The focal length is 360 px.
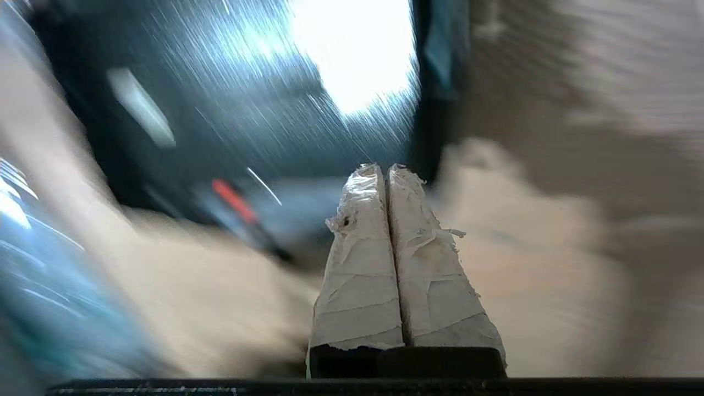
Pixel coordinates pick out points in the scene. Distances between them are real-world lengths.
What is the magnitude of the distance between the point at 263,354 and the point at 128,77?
19.70 inches

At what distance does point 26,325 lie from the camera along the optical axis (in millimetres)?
590

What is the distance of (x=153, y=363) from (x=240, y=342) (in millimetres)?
189

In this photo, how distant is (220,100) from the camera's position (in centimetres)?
27.3

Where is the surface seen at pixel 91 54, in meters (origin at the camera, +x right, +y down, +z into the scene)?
(-0.199, -0.110, 0.268)

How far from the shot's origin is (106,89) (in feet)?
0.914

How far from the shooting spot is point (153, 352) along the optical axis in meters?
0.652

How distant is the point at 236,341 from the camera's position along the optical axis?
2.006 ft

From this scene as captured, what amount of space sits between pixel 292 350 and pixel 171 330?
22.8cm

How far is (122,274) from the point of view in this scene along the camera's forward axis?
58.7cm

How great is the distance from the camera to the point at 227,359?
0.640 m

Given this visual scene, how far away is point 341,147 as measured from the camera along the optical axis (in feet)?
0.933

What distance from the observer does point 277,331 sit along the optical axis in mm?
577

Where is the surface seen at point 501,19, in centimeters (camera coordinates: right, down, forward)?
(9.7, -11.7, 23.1)

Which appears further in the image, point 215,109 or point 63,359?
point 63,359

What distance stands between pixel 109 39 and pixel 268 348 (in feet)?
1.660

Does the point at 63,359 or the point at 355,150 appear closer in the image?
the point at 355,150

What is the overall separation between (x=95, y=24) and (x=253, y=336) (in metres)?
0.493

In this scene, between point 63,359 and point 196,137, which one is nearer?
point 196,137

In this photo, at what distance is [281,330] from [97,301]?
0.323 meters

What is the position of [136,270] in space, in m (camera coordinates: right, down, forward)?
(-0.357, 0.118, 0.580)
